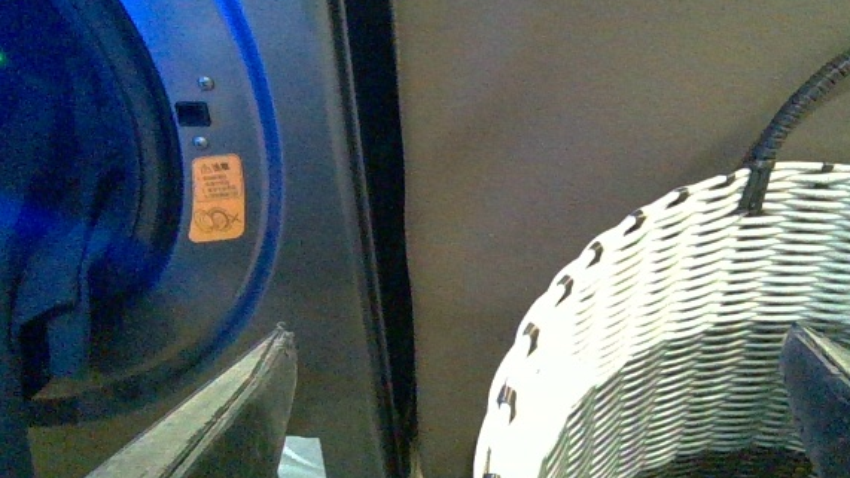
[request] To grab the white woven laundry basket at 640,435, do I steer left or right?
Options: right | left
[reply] right
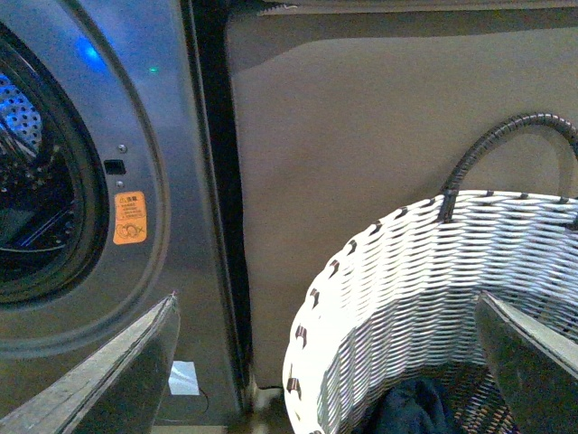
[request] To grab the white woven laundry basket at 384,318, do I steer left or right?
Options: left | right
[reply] right
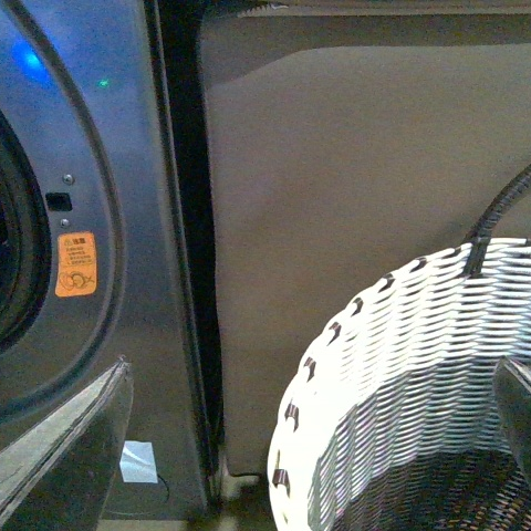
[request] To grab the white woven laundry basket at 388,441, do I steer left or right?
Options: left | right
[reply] right
